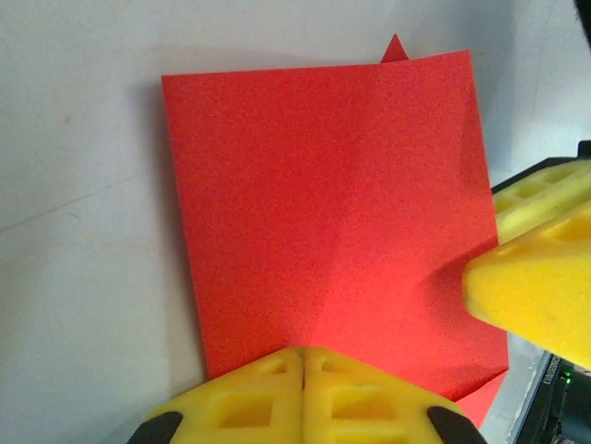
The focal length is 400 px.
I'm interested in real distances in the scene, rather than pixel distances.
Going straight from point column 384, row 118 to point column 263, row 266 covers 4.9 cm.
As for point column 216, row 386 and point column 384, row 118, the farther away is point column 384, row 118.
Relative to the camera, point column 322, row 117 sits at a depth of 8.6 cm.
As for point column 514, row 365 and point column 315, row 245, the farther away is point column 514, row 365.
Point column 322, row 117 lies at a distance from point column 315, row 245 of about 2.8 cm.
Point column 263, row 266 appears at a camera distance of 8.0 cm.
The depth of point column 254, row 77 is 7.3 cm.
